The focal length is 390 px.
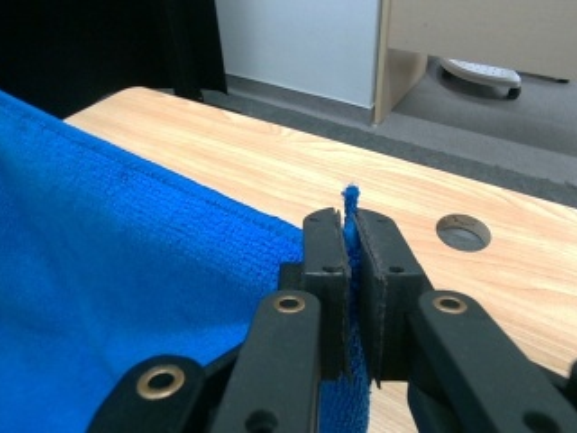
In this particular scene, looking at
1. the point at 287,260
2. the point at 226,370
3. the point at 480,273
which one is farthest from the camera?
the point at 480,273

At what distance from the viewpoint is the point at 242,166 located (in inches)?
18.04

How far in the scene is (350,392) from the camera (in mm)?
90

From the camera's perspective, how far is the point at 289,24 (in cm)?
157.0

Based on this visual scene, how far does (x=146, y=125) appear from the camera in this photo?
547 mm

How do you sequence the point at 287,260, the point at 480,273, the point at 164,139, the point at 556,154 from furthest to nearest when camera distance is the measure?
the point at 556,154
the point at 164,139
the point at 480,273
the point at 287,260

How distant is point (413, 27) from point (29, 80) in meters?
1.30

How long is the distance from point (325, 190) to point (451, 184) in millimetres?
135

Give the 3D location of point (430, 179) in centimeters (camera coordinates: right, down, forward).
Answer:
(15.4, -4.0, 41.7)

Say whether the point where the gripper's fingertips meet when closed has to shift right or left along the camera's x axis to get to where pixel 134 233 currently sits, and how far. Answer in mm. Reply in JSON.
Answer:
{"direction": "left", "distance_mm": 78}

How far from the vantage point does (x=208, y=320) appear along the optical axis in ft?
0.46

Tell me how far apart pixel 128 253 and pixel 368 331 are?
0.407 feet

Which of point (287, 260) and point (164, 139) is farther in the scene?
point (164, 139)

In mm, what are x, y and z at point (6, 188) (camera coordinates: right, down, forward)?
(-147, -15, 212)

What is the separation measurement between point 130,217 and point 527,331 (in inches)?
11.07

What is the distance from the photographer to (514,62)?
3.965ft

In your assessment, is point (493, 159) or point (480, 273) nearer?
point (480, 273)

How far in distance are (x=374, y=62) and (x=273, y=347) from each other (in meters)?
1.55

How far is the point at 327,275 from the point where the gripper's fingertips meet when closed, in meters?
0.04

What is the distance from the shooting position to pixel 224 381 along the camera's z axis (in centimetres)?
6.2

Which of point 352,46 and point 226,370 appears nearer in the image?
point 226,370

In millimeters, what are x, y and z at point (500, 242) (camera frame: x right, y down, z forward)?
(193, 24, 344)

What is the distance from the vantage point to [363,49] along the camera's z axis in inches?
56.83

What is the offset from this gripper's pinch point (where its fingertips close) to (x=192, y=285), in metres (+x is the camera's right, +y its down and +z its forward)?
(-0.049, 0.018, 0.027)

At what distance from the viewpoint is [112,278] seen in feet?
0.60

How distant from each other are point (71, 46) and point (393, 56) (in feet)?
3.83

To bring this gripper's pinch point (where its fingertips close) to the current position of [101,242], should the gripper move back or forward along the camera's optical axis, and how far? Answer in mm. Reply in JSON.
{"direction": "forward", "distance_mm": 66}
